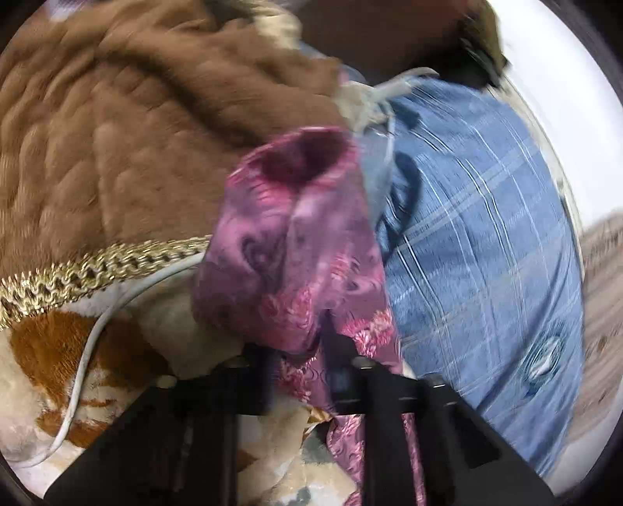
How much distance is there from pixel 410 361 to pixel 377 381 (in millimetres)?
288

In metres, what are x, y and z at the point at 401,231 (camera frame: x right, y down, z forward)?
(0.124, -0.028, 0.273)

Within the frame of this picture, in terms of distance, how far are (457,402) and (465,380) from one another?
34.0 centimetres

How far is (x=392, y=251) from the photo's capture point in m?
0.281

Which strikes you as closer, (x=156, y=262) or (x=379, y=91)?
(x=156, y=262)

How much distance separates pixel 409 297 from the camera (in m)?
0.288

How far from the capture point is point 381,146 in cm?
25.9

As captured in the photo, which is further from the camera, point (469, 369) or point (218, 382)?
point (469, 369)

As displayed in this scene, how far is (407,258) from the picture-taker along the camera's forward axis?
0.279 meters

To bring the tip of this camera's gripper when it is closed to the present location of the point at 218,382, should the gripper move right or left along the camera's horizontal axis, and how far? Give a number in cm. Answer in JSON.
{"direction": "left", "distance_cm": 2.6}

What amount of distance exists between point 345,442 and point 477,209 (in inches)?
12.15

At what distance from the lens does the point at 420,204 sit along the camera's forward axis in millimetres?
259

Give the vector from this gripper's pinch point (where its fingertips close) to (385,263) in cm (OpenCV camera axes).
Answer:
(10.7, -2.4, 15.5)

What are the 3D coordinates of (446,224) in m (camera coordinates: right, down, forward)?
(0.183, -0.038, 0.258)

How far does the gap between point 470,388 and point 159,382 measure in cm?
42.1

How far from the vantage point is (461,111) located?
0.835 ft

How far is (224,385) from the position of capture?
0.065m

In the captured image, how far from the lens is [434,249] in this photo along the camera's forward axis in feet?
0.882

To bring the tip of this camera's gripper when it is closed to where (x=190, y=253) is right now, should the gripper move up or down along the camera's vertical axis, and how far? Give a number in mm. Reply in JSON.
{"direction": "up", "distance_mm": 35}

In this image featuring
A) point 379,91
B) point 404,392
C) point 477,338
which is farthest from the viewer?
point 477,338

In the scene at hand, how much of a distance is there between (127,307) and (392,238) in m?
0.276

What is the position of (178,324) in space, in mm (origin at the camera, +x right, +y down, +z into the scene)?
(-45, 26, 79)

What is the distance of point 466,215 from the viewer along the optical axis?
0.825ft

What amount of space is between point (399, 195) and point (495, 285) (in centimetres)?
19.7

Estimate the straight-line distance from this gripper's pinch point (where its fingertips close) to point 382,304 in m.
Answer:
0.067

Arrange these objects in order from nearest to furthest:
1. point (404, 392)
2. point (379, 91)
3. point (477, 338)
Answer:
point (404, 392)
point (379, 91)
point (477, 338)

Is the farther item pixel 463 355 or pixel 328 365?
pixel 463 355
